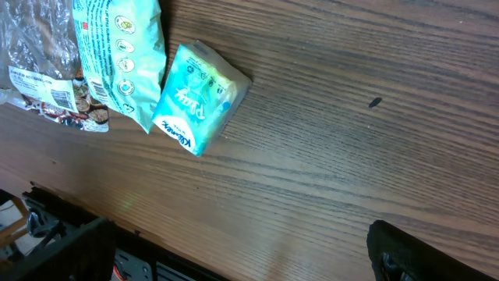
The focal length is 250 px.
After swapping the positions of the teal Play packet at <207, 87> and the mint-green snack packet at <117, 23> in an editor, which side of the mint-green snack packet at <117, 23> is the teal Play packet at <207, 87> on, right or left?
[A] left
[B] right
[A] left
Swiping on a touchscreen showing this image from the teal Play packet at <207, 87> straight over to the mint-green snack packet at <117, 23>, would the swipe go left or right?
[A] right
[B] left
[B] left
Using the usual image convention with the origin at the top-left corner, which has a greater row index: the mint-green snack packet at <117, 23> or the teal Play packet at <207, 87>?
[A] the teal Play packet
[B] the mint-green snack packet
[A] the teal Play packet
